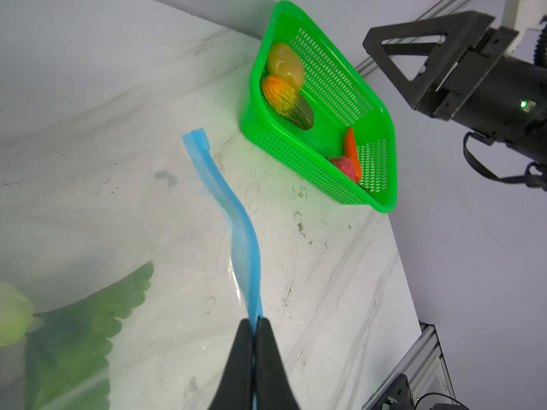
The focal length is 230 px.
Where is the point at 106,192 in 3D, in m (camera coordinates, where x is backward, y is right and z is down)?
(-0.256, -0.196, -0.014)

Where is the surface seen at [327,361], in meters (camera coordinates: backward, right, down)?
(-0.414, 0.091, 0.255)

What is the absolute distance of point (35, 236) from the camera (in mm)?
211

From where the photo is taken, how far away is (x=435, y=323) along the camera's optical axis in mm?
688

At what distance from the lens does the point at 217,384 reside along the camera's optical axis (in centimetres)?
29.1

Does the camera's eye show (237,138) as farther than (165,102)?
Yes

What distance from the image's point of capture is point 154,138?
11.94 inches

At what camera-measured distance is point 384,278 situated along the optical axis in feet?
1.924

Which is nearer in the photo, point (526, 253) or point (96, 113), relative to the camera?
point (96, 113)

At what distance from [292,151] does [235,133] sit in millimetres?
102

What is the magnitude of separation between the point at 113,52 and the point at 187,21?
0.148 m

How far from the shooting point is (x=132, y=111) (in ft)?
0.960

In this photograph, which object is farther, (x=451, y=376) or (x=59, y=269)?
(x=451, y=376)

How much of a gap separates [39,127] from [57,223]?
10.1 cm

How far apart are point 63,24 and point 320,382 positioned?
0.604 m

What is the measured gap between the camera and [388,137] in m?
0.562

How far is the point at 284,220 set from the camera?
42.2cm

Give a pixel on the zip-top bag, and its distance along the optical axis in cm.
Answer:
(182, 284), 28.8 cm
